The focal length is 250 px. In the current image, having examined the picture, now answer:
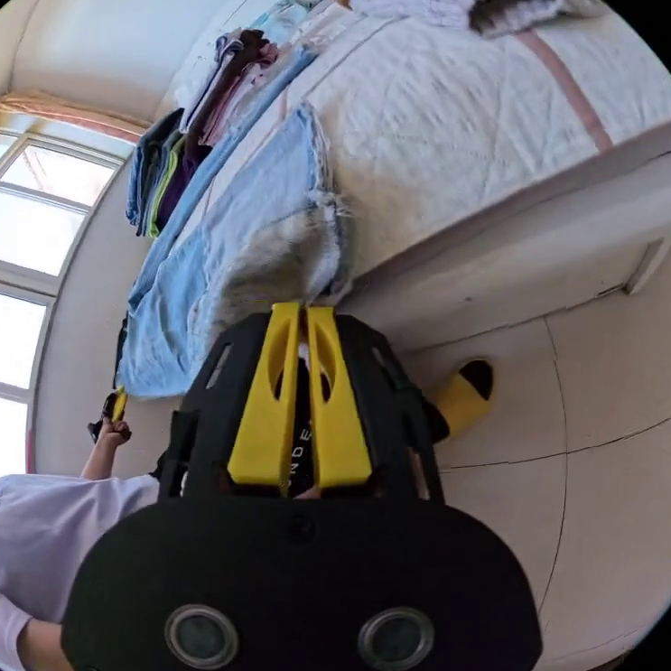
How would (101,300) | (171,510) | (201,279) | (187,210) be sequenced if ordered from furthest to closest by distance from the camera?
1. (101,300)
2. (187,210)
3. (201,279)
4. (171,510)

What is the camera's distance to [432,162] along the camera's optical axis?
0.387 feet

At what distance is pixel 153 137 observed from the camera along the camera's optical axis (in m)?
0.493

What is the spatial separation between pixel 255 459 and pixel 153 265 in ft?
2.293

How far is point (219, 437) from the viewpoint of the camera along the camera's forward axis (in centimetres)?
6.3

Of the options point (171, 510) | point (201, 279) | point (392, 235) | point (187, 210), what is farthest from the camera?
point (187, 210)

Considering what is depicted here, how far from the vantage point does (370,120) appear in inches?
4.95

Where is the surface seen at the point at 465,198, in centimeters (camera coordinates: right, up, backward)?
(7.3, 7.4, -11.8)

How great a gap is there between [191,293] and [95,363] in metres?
1.416

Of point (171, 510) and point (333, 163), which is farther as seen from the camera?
point (333, 163)

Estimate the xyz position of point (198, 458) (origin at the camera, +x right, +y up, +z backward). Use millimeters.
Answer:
(-36, -33, -57)

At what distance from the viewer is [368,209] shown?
0.494ft

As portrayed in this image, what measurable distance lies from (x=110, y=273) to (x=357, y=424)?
1905 millimetres

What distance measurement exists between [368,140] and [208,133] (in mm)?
673

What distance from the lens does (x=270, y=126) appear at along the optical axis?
243mm

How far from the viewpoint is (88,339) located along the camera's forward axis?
41.23 inches

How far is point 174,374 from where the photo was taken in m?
0.458

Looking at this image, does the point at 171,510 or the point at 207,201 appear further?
the point at 207,201

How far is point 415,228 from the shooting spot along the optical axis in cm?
13.9

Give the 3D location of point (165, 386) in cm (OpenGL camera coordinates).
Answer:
(-42.0, -12.6, -53.0)

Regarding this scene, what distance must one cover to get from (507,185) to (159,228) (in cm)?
105.5

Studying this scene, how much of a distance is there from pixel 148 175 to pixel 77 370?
4.046 feet
